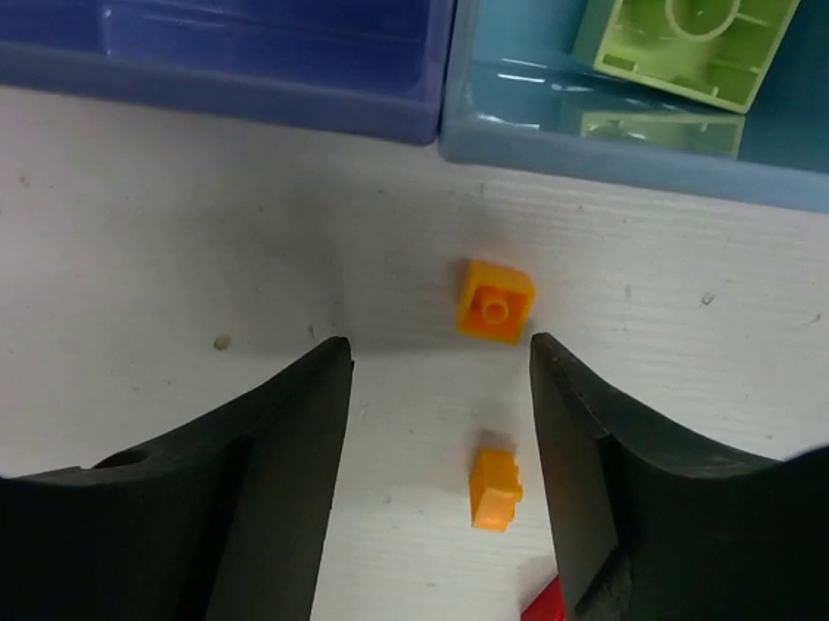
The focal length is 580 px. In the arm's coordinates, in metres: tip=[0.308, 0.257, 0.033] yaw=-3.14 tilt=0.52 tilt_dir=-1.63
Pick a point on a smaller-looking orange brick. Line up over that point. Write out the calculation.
Smaller-looking orange brick: at (494, 478)
Spot straight below the gripper: (440, 339)
Error right in the picture ≈ 0.014 m
Error up in the picture ≈ -0.041 m
Picture right, in the arm's axes = (cos(yaw), sin(yaw)) = (cos(-3.14), sin(-3.14)) = (-1.000, -0.002)
Picture up, in the arm's axes = (-sin(yaw), cos(yaw)) = (0.002, -1.000)
Move = error right * picture right + error up * picture up = 0.014 * (-1.000, -0.002) + (-0.041) * (0.002, -1.000) = (-0.014, 0.041) m
Target = tip + move = (0.308, 0.257) + (-0.014, 0.041) = (0.294, 0.298) m
Distance to move = sqrt((-0.014)^2 + 0.041^2) = 0.043 m
Already lined up (within 0.02 m)? 0.043 >= 0.02, so no
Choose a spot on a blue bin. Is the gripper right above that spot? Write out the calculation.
Blue bin: at (322, 32)
Spot straight below the gripper: (440, 339)
Error right in the picture ≈ -0.023 m
Error up in the picture ≈ 0.075 m
Picture right, in the arm's axes = (cos(yaw), sin(yaw)) = (cos(-3.14), sin(-3.14)) = (-1.000, -0.002)
Picture up, in the arm's axes = (-sin(yaw), cos(yaw)) = (0.002, -1.000)
Move = error right * picture right + error up * picture up = -0.023 * (-1.000, -0.002) + 0.075 * (0.002, -1.000) = (0.023, -0.075) m
Target = tip + move = (0.308, 0.257) + (0.023, -0.075) = (0.331, 0.182) m
Distance to move = sqrt(0.023^2 + (-0.075)^2) = 0.078 m
Lined up (within 0.02 m)? 0.078 >= 0.02, so no
